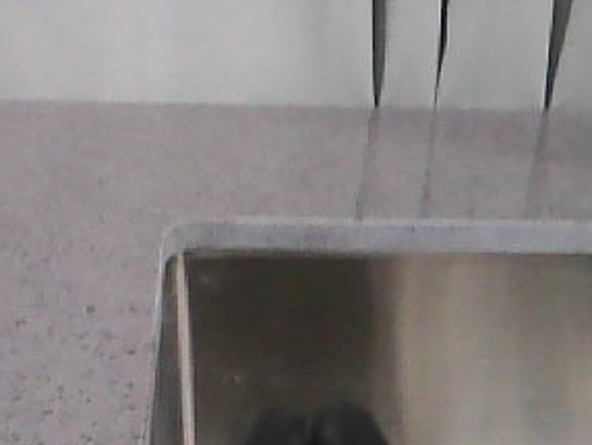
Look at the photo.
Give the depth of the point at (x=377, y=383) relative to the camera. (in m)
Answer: 0.500 metres.
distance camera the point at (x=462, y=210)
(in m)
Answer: 0.491 metres.
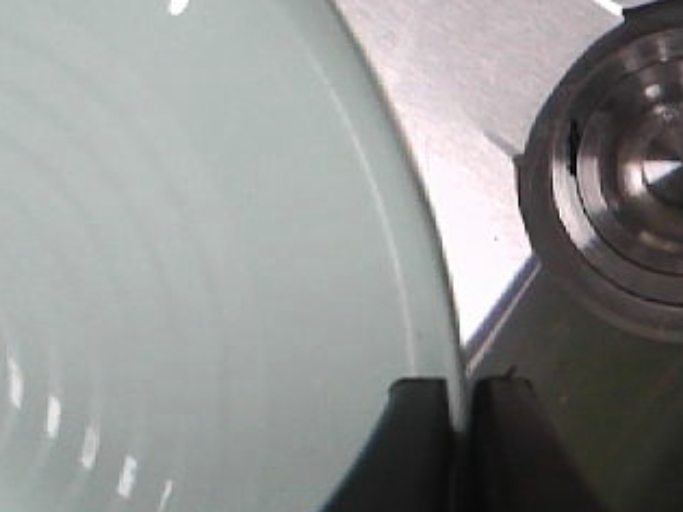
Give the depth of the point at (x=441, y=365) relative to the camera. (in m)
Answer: 0.127 metres.
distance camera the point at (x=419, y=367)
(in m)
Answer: 0.130 metres.
